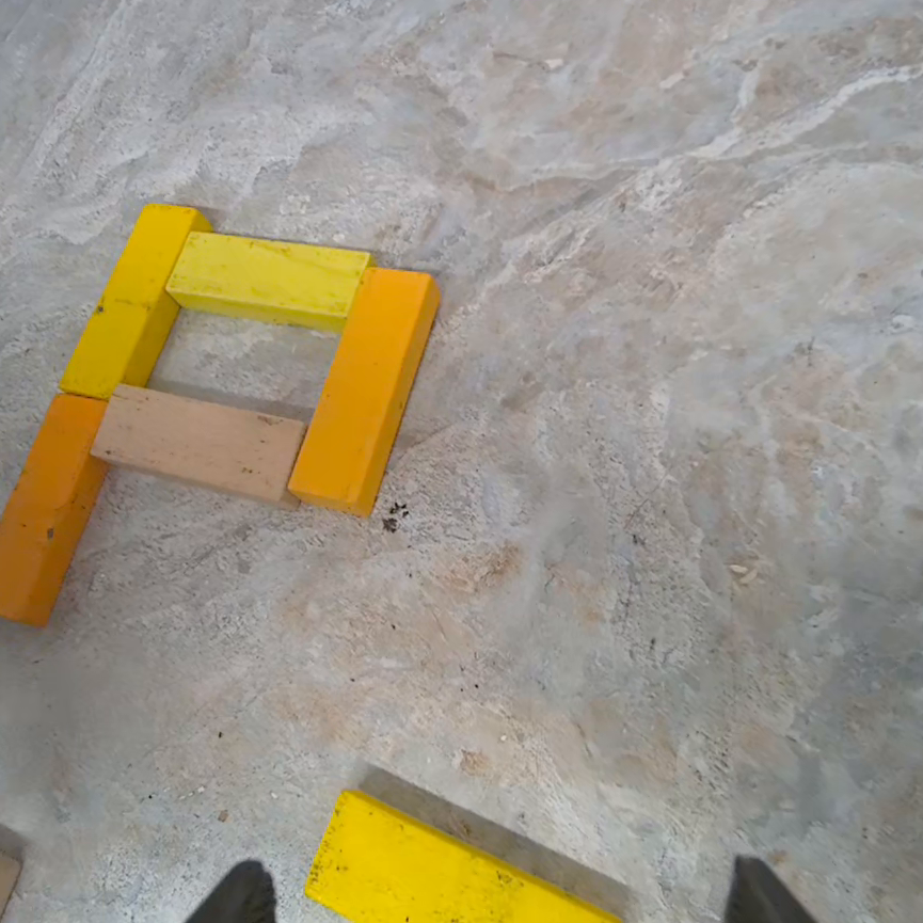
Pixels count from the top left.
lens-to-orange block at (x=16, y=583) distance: 11 inches
